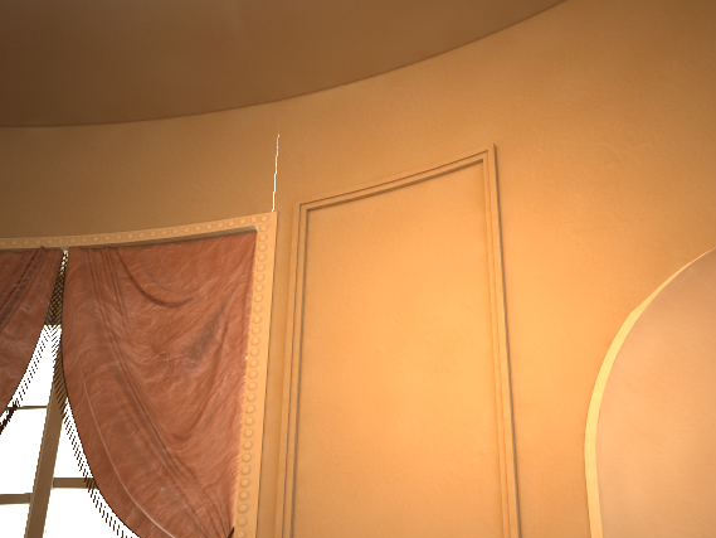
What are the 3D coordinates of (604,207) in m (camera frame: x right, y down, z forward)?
(0.69, -0.17, 3.07)

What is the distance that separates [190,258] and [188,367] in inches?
17.2

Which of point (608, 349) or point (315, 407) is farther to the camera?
point (315, 407)

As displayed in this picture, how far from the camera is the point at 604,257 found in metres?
2.99

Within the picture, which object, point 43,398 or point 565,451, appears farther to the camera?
point 43,398

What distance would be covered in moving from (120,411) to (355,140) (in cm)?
116

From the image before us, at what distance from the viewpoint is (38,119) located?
412 cm

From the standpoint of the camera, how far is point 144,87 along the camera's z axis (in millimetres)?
3972

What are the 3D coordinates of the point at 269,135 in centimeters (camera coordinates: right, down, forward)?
(-30, -46, 392)

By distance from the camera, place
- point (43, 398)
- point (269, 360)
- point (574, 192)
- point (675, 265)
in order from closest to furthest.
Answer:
point (675, 265)
point (574, 192)
point (269, 360)
point (43, 398)

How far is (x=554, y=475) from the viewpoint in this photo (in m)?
2.76

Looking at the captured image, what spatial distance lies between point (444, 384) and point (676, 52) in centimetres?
116

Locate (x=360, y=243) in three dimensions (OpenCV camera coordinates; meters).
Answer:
(0.01, -0.08, 3.51)

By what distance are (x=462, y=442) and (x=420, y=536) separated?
27 cm

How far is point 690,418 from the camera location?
2.90 metres

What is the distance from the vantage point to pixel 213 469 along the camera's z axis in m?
3.27

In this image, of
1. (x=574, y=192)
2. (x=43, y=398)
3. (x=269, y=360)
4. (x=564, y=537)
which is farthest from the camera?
(x=43, y=398)

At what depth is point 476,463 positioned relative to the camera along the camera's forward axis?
9.53 ft

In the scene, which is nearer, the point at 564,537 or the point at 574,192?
the point at 564,537

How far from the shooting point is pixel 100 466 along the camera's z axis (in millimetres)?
3365

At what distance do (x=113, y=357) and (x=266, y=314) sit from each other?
0.50 m

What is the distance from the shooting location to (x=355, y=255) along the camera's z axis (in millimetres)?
3492

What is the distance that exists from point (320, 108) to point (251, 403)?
113 cm
